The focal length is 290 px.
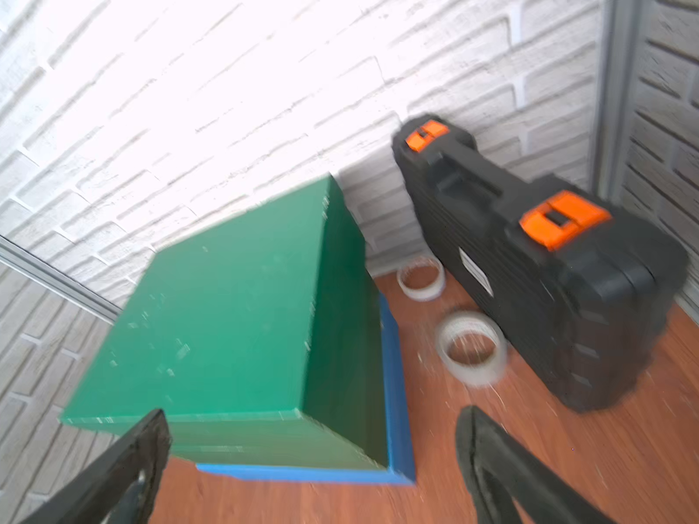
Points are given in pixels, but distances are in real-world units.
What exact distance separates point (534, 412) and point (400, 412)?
178 millimetres

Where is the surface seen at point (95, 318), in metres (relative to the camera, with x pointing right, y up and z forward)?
(-0.733, -0.152, 0.773)

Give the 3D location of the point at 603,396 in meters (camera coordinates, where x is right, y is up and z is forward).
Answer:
(0.276, -0.138, 0.358)

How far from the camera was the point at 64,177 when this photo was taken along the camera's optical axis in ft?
1.703

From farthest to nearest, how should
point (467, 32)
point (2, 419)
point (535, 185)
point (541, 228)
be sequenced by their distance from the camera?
point (2, 419)
point (467, 32)
point (535, 185)
point (541, 228)

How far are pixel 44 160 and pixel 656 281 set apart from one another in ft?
2.799

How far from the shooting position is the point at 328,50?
410mm

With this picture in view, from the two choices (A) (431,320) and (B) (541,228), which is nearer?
(B) (541,228)

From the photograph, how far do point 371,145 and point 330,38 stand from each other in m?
0.167

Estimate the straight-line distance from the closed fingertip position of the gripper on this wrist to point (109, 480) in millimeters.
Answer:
56

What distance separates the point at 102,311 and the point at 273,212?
2.514 ft

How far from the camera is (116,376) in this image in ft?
1.012

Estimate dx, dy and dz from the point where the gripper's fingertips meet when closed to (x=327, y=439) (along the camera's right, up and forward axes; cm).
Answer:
(-1.0, -9.1, 15.6)

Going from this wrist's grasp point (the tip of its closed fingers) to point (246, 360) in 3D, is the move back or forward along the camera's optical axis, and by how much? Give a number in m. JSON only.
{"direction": "forward", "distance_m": 0.147}

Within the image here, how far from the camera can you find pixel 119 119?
1.497ft

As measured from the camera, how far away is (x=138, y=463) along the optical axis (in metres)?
0.072

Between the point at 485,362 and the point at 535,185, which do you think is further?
the point at 485,362

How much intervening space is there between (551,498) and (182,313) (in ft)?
1.146

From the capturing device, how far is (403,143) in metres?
0.457

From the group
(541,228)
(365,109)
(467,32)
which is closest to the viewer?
(541,228)

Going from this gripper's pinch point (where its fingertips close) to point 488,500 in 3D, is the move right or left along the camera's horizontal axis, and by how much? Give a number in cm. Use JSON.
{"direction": "right", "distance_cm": 5.0}

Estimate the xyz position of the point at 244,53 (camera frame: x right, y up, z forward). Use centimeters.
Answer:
(-15.1, 28.0, 40.5)

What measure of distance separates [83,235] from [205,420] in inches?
26.11

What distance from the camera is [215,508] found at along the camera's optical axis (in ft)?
1.763

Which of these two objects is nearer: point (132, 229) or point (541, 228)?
point (541, 228)

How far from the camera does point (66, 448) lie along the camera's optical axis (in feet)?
2.106

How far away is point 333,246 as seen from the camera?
0.324 meters
